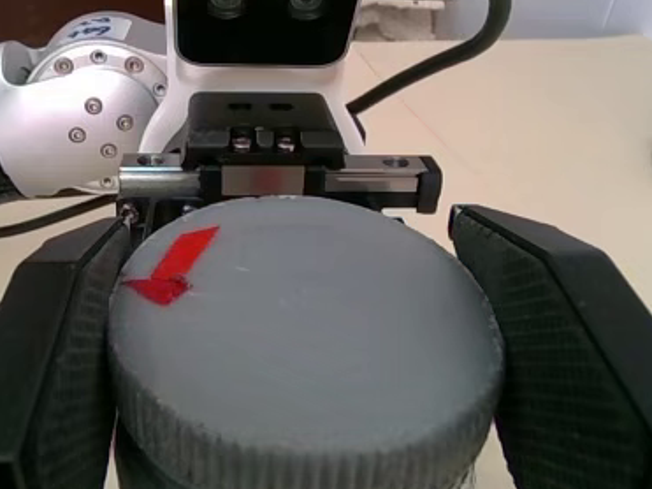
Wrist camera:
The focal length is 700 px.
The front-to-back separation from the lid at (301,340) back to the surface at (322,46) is 8.1 cm.
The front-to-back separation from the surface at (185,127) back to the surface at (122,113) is 5.0 cm.
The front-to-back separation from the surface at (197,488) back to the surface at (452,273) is 2.1 cm.
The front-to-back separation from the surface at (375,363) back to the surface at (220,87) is 9.0 cm.
